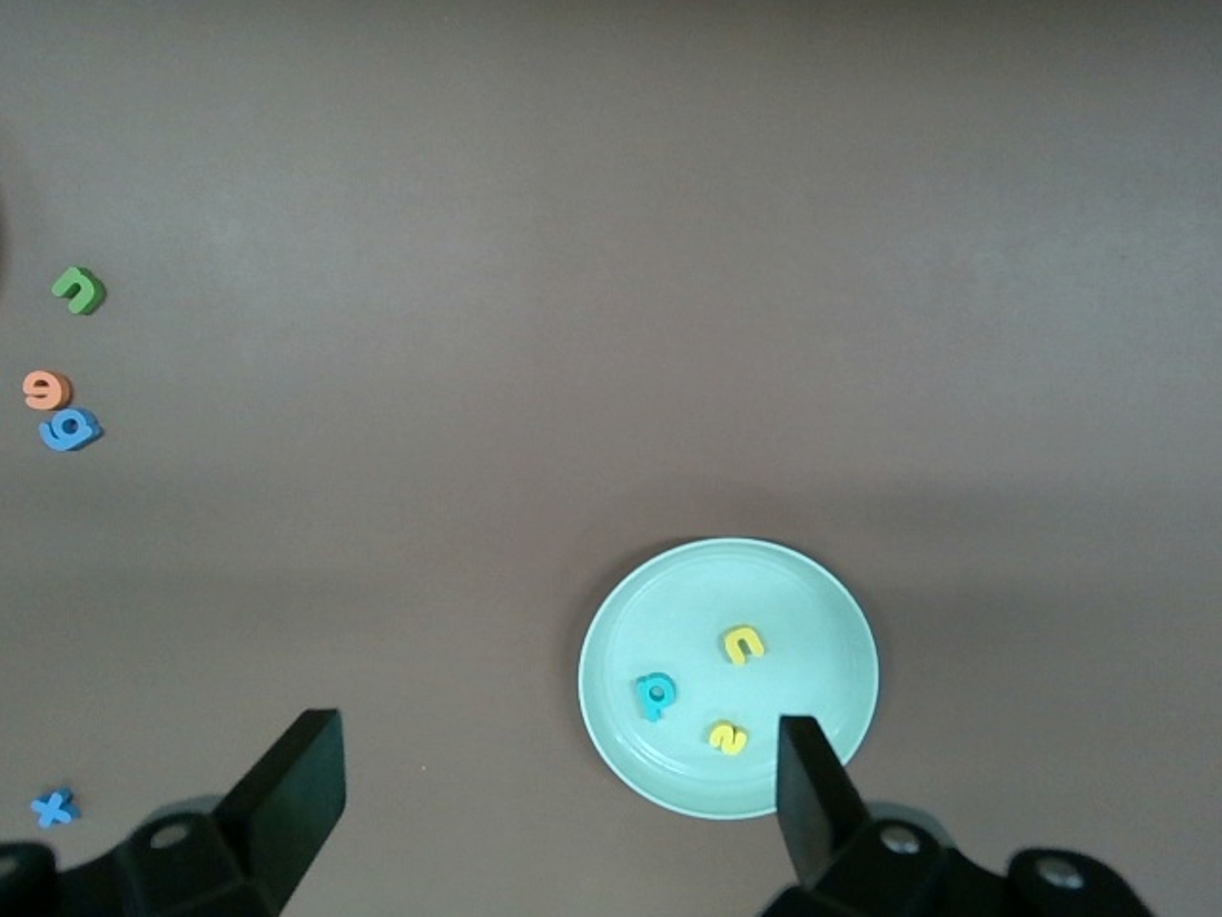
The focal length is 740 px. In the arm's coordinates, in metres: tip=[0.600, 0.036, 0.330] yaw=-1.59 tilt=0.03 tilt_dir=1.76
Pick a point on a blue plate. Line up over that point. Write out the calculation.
Blue plate: at (659, 679)
Where the gripper would land: (608, 490)
Offset right in the image ≈ 0.034 m
Offset up in the image ≈ -0.130 m
Image right, in the arm's axes = (cos(yaw), sin(yaw)) = (cos(-1.59), sin(-1.59)) = (-0.019, -1.000)
Image up, in the arm's axes = (-sin(yaw), cos(yaw)) = (1.000, -0.019)
Move = offset right * image right + offset up * image up = 0.034 * (-0.019, -1.000) + (-0.130) * (1.000, -0.019) = (-0.131, -0.032) m
Goal = tip + move = (0.600, 0.036) + (-0.131, -0.032) = (0.469, 0.004) m
Length of the move = sqrt((-0.131)^2 + (-0.032)^2) = 0.135 m
Lined up to begin with (within 0.02 m)? 0.135 >= 0.02, so no
